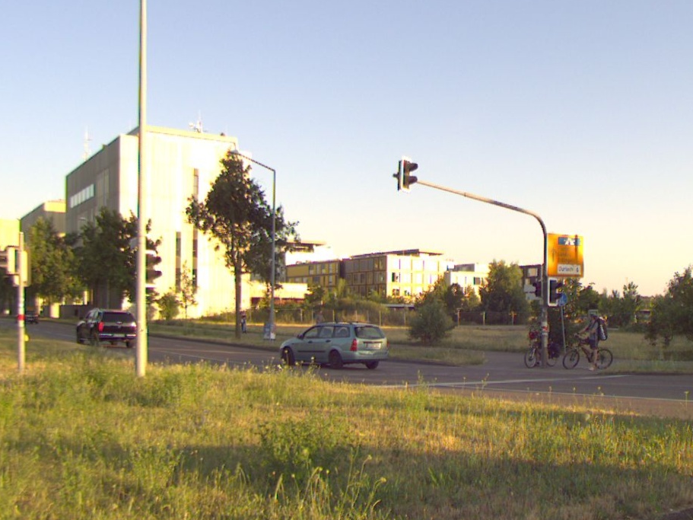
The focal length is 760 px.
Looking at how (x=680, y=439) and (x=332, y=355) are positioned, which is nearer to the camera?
(x=680, y=439)

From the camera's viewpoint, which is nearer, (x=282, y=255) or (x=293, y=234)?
(x=293, y=234)

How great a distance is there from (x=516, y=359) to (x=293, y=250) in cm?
2026

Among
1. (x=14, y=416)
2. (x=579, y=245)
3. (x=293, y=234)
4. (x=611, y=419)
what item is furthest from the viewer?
(x=293, y=234)

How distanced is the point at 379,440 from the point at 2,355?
20753 millimetres

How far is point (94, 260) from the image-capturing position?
70617 millimetres

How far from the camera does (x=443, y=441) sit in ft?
25.3

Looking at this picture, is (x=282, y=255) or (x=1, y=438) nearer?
(x=1, y=438)

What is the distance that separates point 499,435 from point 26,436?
4.91 metres

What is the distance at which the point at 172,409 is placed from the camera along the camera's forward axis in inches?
394

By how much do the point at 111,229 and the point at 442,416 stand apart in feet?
217

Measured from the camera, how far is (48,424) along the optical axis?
349 inches

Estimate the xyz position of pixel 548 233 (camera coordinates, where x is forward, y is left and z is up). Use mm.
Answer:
(25694, -7014, 901)

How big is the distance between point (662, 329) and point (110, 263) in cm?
5429

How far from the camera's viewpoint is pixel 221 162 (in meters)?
46.0

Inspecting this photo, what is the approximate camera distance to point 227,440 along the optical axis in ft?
25.7

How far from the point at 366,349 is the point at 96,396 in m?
12.5

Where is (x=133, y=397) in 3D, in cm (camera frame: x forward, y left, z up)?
(1202, 327, -207)

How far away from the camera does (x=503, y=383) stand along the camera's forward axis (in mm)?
18163

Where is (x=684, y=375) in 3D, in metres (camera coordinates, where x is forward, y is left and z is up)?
(20.84, -9.81, -3.20)

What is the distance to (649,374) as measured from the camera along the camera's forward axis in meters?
21.3

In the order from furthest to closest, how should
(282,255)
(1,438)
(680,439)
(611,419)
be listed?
(282,255) → (611,419) → (1,438) → (680,439)

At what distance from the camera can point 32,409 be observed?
987cm
